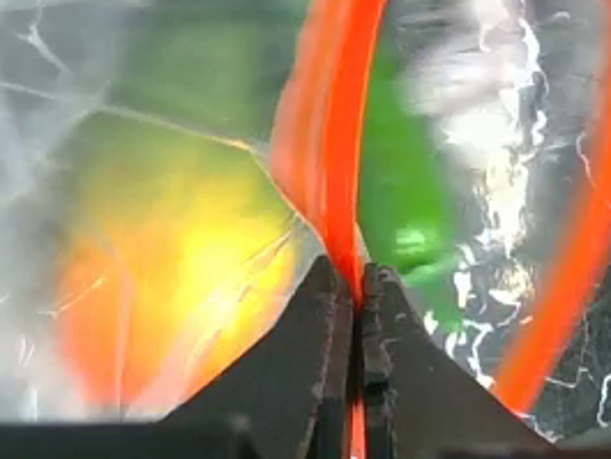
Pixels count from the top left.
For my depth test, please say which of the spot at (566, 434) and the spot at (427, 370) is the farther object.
The spot at (566, 434) is more distant.
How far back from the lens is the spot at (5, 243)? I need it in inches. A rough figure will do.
About 11 in.
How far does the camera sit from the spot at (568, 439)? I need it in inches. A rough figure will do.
The spot at (568, 439) sits about 15 in away.
